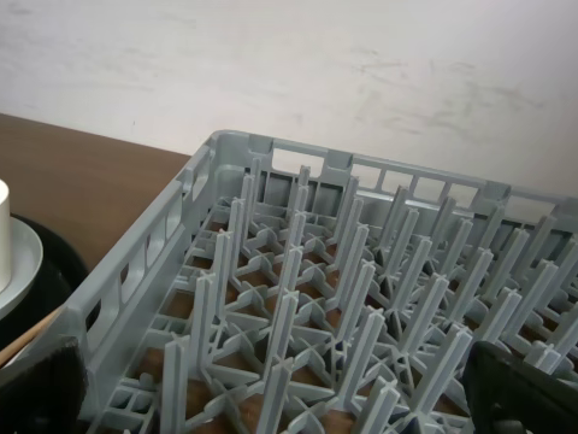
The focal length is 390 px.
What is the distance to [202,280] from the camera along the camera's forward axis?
242 millimetres

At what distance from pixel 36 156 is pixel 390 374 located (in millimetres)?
545

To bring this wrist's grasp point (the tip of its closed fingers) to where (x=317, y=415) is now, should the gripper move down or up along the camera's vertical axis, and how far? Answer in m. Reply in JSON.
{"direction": "down", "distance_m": 0.094}

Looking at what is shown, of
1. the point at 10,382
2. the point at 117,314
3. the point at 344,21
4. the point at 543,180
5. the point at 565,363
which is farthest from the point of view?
the point at 543,180

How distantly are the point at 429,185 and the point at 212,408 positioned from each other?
439mm

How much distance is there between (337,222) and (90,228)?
280 mm

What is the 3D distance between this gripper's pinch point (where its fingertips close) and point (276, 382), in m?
0.107

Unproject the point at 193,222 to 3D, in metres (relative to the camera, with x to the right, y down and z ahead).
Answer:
(-0.096, 0.005, 0.386)

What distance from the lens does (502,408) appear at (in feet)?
0.271

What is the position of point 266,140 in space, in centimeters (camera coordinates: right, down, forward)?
(-2.7, -9.2, 46.8)

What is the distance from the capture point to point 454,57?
51.7cm

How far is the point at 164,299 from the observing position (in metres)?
0.319

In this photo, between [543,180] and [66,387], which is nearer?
[66,387]

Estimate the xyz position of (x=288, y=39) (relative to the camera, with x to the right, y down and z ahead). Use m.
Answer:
(-0.001, -0.245, 0.537)

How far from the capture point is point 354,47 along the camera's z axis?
53.0 centimetres

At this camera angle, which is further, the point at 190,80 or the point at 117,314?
the point at 190,80

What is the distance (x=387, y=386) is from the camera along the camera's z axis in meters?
0.189

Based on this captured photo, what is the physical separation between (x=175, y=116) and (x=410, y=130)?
0.358m

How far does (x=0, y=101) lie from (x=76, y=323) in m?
0.656

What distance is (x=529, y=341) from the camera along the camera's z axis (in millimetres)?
365

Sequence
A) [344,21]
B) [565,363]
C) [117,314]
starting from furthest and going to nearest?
[344,21], [565,363], [117,314]

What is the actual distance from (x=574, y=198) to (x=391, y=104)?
249mm

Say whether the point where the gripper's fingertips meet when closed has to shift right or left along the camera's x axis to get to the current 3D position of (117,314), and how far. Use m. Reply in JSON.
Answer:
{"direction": "left", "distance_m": 0.100}

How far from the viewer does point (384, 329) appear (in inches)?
13.35

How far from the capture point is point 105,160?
566 millimetres

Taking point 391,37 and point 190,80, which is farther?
point 190,80

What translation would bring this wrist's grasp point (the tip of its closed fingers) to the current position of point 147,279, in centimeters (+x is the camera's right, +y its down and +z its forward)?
(-9.7, 1.0, 18.0)
